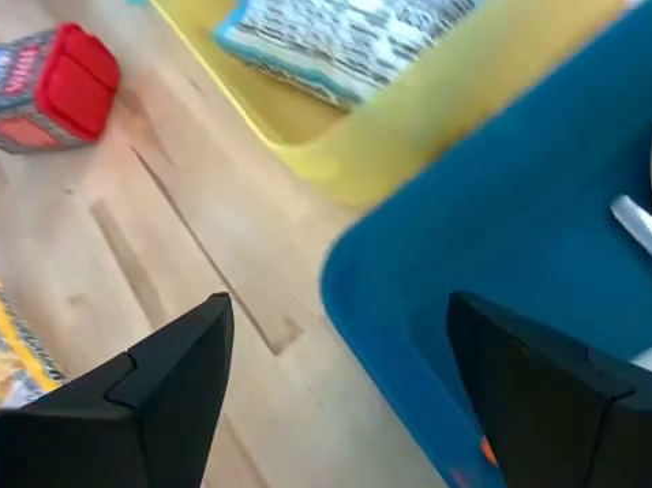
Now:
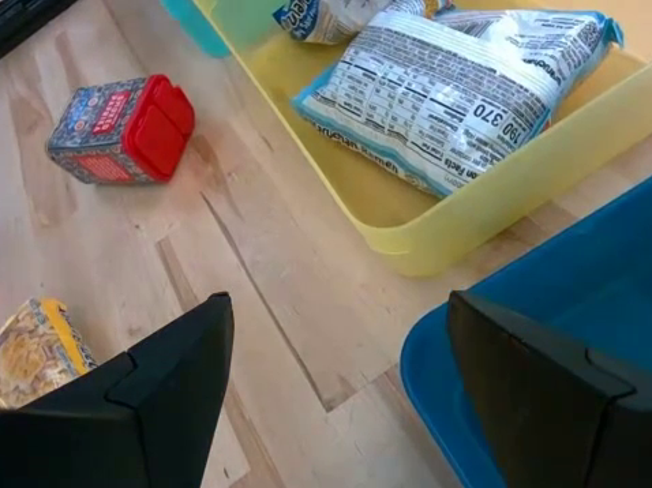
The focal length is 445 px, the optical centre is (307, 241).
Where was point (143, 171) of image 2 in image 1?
[67, 131]
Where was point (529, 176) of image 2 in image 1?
[457, 77]
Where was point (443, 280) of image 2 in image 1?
hidden
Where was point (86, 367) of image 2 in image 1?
[21, 342]
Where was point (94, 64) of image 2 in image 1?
[9, 24]
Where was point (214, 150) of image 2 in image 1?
[143, 101]
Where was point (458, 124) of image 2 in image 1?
[381, 31]
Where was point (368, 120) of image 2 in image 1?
[291, 43]
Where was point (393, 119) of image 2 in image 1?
[315, 37]
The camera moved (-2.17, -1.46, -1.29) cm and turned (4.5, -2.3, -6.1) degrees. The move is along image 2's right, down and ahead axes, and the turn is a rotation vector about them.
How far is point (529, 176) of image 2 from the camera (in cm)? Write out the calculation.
Same point in image 1: (457, 77)
Lens distortion: small
Without the rotation = (457, 77) rotated by (-4.5, 2.3, 6.1) degrees = (488, 131)
Parallax in y = 131 - 176 = -45 px
Pixels from centre = 131 - 241 = -110 px
Depth = (focal length * move down - pixels from centre * move ahead) / parallax = (445 * (-1.46) - (-110) * (-1.29)) / (-45) = (-649.7 - 141.9) / (-45) = -791.6 / (-45) = 17.6 cm
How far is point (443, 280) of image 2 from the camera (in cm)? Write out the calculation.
Same point in image 1: hidden, so can't triangulate
Depth by eye ~ 21.2 cm
